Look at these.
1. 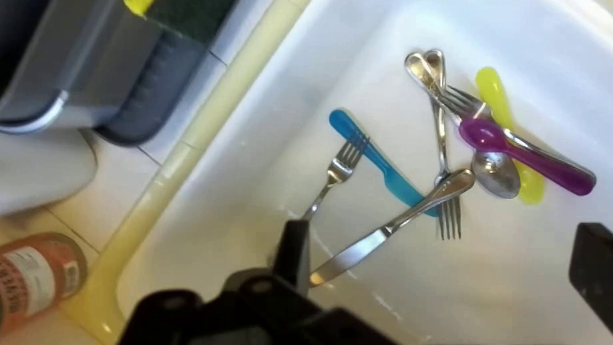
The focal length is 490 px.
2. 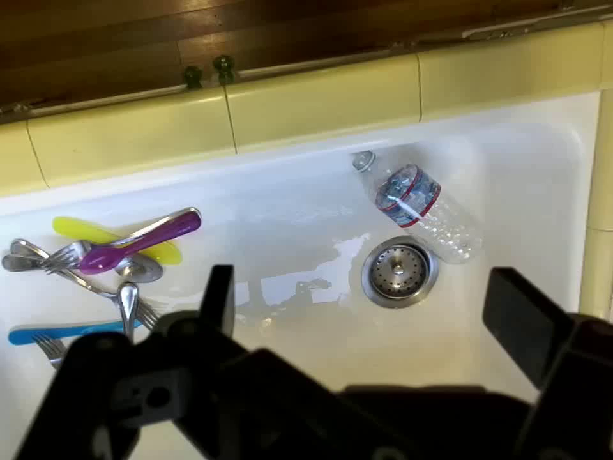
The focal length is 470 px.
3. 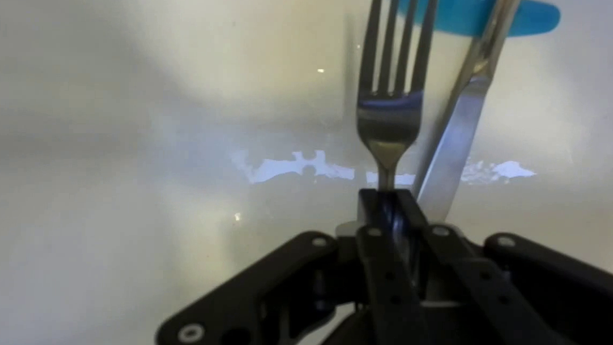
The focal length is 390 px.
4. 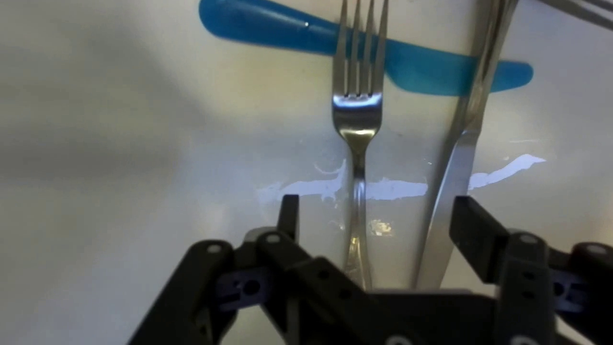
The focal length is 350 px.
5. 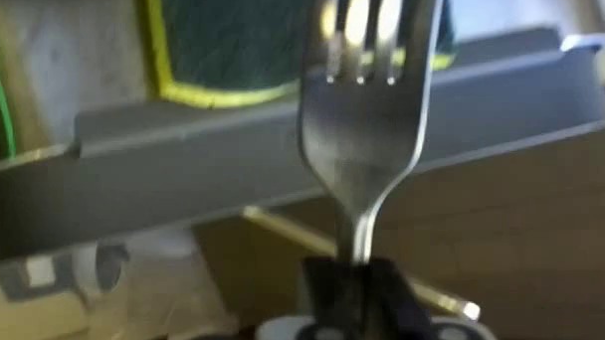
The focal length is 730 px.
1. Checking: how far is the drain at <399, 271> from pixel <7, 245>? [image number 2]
roughly 50.8 cm
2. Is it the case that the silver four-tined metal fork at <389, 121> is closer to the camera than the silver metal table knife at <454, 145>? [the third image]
Yes
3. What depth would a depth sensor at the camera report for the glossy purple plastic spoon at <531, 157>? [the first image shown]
Its depth is about 51.1 cm.
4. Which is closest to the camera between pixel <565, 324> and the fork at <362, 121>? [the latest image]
Should be the fork at <362, 121>.
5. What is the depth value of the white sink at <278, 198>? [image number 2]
It's about 58.7 cm away.
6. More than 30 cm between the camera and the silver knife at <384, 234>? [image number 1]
Yes
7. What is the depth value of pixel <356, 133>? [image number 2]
Looks like 39.8 cm.
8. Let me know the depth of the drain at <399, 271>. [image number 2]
Its depth is about 66.2 cm.
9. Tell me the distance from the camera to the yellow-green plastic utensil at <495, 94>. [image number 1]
I'd say 52.3 cm.
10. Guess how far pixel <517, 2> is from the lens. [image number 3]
It's roughly 17.2 cm from the lens.
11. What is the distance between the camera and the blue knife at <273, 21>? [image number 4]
Roughly 17.2 cm.
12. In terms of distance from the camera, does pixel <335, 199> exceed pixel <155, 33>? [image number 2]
No
